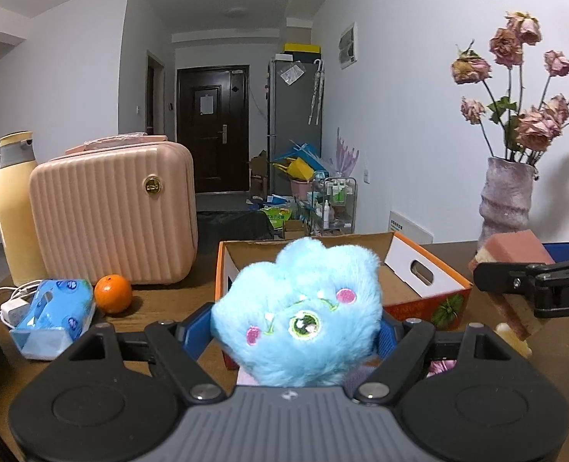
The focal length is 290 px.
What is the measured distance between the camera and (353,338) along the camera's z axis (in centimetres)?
11.2

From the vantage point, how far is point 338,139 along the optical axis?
96.07 inches

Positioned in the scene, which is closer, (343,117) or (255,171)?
(343,117)

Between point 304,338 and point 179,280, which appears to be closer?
point 304,338

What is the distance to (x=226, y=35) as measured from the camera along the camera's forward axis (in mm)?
3679

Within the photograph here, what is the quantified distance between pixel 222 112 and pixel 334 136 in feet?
8.45

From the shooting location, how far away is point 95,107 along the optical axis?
207.3 cm

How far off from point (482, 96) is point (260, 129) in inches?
161.69

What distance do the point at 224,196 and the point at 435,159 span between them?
3845 millimetres

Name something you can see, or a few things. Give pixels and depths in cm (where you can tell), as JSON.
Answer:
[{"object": "open orange cardboard box", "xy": [424, 268], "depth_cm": 45.1}, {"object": "yellow thermos", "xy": [13, 207]}, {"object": "pink suitcase", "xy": [115, 214], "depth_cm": 39.8}, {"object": "fluffy blue plush toy", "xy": [298, 315], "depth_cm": 11.5}, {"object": "purple bow", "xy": [441, 365]}, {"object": "blue tissue pack", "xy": [51, 313], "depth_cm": 26.9}]

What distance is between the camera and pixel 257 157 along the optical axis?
444.2 cm

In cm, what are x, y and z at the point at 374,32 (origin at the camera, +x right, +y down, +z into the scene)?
(58.1, -130.5, 149.7)

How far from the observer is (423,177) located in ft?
4.06

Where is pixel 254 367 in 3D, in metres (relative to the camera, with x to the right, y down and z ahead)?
(-0.013, 0.058, 0.113)

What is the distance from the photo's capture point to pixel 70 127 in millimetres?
2072

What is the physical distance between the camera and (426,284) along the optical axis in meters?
0.42

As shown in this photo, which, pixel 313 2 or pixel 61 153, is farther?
pixel 313 2

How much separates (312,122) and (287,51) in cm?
87.9
